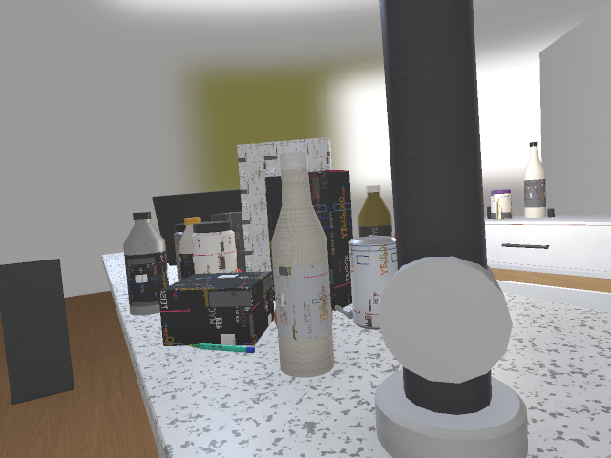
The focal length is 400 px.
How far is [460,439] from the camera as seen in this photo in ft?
0.795

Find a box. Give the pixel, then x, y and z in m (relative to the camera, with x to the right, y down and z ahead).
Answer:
(217,309), at (-0.114, 0.104, 0.513)

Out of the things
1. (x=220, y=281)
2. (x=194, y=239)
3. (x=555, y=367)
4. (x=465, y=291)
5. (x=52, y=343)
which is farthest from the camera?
(x=52, y=343)

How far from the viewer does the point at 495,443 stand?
243mm

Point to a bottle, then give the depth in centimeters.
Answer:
[145, 265], 68.7 centimeters

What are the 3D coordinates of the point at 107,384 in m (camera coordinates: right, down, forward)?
(-1.064, 0.833, 2.143)

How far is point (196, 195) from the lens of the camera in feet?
3.737

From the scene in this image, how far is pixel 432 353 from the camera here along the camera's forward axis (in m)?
0.251

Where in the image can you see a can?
(370, 276)

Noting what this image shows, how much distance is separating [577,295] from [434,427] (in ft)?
3.591

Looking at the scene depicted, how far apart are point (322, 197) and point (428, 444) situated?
1.418 ft

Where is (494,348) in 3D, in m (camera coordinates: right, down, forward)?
(0.113, 0.072, 0.238)

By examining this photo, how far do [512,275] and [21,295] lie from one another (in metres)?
2.253

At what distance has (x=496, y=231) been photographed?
1.508 m

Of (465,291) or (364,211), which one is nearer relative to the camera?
(465,291)

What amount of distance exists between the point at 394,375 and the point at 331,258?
321 mm

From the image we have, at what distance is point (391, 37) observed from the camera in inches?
10.28

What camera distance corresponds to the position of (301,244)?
0.400m

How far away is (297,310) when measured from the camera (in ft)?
1.330

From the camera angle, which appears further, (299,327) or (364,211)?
(364,211)
